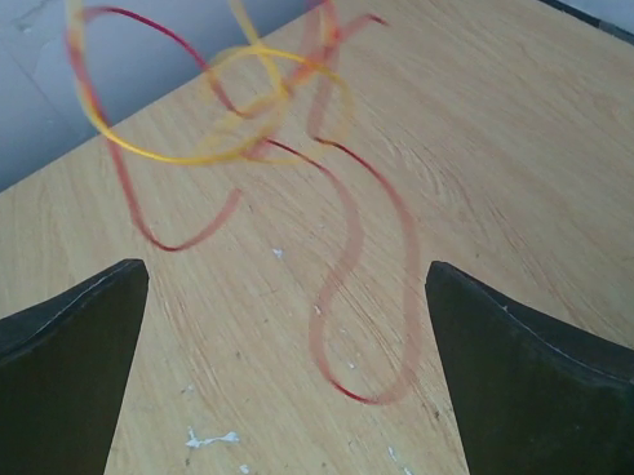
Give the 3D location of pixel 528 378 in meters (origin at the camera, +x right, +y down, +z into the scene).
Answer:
(0.036, 0.024, 0.087)

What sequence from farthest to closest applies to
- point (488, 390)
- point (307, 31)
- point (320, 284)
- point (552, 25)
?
point (307, 31), point (552, 25), point (320, 284), point (488, 390)

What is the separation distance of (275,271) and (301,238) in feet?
0.124

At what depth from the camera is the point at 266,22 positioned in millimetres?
677

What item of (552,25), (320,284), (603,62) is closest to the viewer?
(320,284)

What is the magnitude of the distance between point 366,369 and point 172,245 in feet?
0.718

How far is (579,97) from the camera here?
1.506 ft

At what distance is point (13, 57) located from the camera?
0.545m

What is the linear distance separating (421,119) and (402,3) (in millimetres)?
198

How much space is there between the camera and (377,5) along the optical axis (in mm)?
604

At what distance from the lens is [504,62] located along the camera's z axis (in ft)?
1.657

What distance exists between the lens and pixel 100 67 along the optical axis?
1.978ft

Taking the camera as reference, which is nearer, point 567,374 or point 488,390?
point 567,374

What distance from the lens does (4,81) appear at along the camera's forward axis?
556 mm

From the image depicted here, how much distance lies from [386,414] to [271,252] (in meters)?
0.168

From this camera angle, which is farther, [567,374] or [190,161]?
[190,161]

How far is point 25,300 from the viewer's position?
48.2 centimetres

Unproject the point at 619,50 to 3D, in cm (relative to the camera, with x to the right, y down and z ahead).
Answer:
(28.7, -17.8, 47.8)

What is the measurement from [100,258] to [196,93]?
0.230m

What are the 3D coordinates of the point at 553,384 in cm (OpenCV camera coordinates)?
(3.6, 2.2, 7.9)

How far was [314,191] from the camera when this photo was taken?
0.472 meters

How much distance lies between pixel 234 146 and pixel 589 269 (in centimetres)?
34.6

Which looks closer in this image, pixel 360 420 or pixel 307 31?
pixel 360 420
